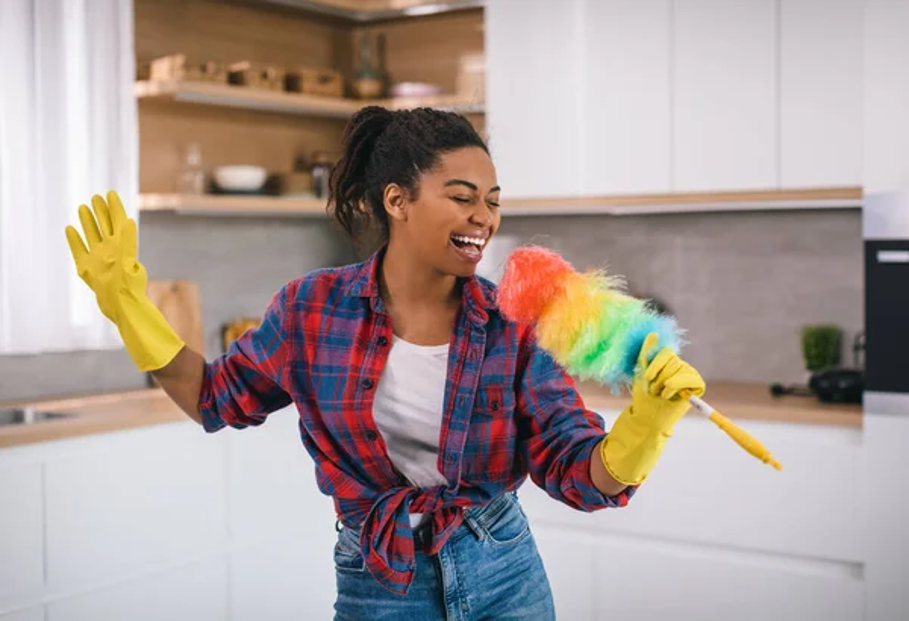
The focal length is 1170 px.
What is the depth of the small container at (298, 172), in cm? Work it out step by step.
Edges: (299, 153), (299, 194)
Real span ≈ 14.3 cm
Apparent span = 194 - 153 = 41 px
Distance = focal length × real span / apparent span = 1170 × 14.3 / 41 = 408.1 cm
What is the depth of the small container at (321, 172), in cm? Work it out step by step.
Edges: (324, 151), (317, 198)
Real span ≈ 17.0 cm
Apparent span = √((324 - 317)² + (198 - 151)²) = 48 px
Distance = focal length × real span / apparent span = 1170 × 17.0 / 48 = 414.4 cm
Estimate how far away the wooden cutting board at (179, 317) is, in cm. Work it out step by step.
Edges: (194, 281), (194, 350)
Real span ≈ 22.7 cm
Apparent span = 350 - 281 = 69 px
Distance = focal length × real span / apparent span = 1170 × 22.7 / 69 = 384.9 cm
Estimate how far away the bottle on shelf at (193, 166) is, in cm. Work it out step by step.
Edges: (193, 143), (191, 194)
Real span ≈ 17.0 cm
Apparent span = √((193 - 191)² + (194 - 143)²) = 51 px
Distance = focal length × real span / apparent span = 1170 × 17.0 / 51 = 390.0 cm
